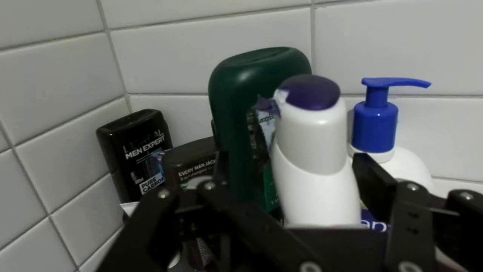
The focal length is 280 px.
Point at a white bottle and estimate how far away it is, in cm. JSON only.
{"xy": [317, 192], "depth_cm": 11.7}
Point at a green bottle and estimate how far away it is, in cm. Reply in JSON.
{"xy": [236, 130], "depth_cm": 19.6}
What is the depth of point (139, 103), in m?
0.33
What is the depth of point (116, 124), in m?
0.28
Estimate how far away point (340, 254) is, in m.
0.08
